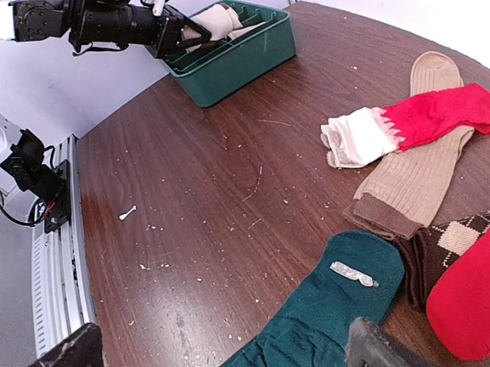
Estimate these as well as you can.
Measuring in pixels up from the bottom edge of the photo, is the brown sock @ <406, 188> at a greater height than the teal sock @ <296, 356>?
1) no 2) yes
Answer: 2)
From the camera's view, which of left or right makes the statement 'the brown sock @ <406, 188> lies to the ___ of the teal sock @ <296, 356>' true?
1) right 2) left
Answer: 1)
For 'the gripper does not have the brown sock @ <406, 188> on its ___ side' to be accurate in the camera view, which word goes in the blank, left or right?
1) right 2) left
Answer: 2)
